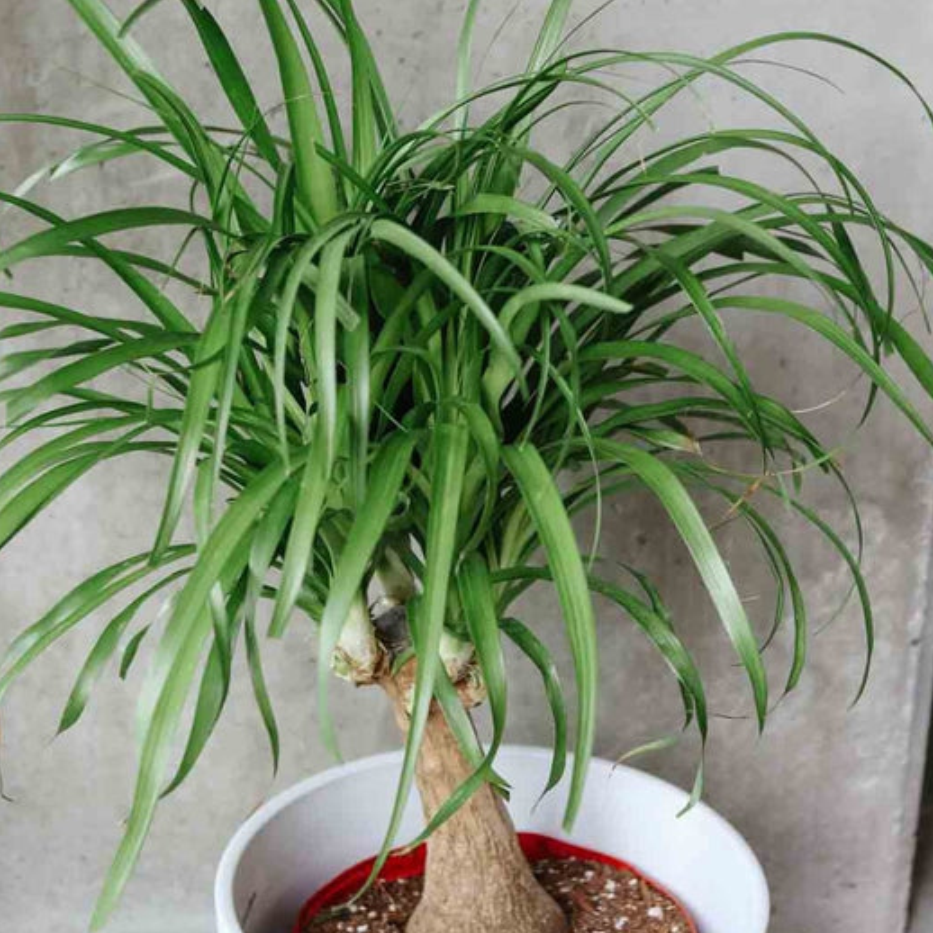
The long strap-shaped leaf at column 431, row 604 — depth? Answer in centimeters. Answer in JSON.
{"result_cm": 82.7}
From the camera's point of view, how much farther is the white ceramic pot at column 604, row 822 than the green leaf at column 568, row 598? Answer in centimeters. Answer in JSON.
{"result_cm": 23.9}
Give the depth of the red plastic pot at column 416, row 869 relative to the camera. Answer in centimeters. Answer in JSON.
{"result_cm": 109.3}
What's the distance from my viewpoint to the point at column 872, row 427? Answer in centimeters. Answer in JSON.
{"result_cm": 117.8}
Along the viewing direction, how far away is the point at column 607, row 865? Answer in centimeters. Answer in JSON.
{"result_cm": 108.5}
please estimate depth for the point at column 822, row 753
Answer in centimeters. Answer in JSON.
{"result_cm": 123.9}
